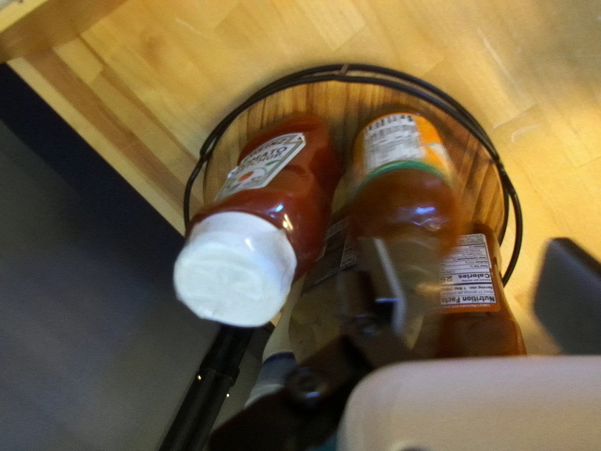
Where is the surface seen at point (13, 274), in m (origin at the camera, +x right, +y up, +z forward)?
(-0.297, -0.051, 0.440)

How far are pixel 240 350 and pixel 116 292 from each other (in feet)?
0.624

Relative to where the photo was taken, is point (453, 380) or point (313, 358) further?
point (313, 358)

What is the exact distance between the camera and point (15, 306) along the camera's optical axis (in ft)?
1.408

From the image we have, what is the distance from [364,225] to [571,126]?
191 mm

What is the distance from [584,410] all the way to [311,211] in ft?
0.501

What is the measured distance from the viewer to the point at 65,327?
458 mm

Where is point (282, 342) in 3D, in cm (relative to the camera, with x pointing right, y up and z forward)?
(-1.3, -8.0, 29.8)

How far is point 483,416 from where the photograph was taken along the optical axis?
0.231 ft

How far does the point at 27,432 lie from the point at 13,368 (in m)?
0.061

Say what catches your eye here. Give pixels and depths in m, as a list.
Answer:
- bottles (402, 201): 0.194 m

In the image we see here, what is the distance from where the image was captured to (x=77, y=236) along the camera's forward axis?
51.0 centimetres

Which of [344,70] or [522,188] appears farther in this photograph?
[522,188]

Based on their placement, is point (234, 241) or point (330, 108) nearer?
point (234, 241)

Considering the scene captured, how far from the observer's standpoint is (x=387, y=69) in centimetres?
28.7

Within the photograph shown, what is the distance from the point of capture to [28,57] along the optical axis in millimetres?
345

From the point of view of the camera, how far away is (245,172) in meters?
0.245

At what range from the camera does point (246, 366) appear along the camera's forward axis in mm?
611
